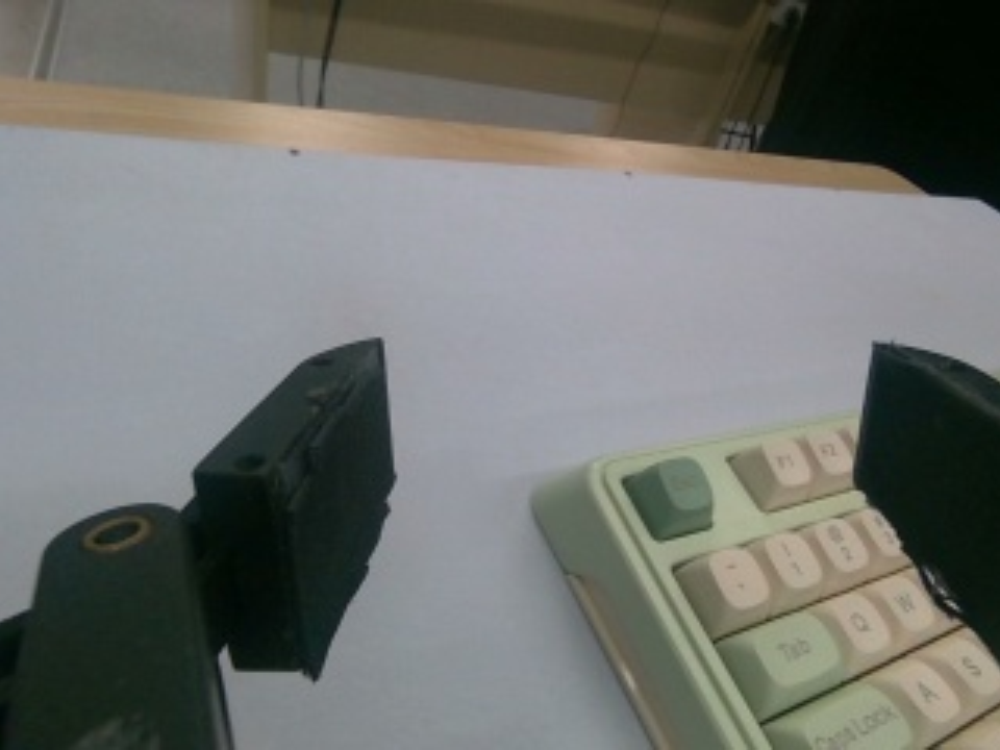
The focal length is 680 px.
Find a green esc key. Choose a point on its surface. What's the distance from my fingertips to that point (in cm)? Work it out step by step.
Where the fingertips would meet: at (616, 387), depth: about 11.2 cm
Green esc key: at (670, 489), depth: about 17.0 cm
Ahead = object depth - fingertip depth = 17.0 - 11.2 = 5.8 cm
Right of the fingertips: about 1.9 cm
Down from the fingertips: about 2.6 cm
Distance = sqrt(ahead^2 + right^2 + down^2) = sqrt(5.8^2 + 1.9^2 + 2.6^2) = 6.6 cm
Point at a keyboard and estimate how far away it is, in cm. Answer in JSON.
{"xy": [782, 645], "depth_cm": 15.1}
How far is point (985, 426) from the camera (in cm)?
7.9
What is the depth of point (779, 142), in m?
1.617
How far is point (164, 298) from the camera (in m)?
0.224
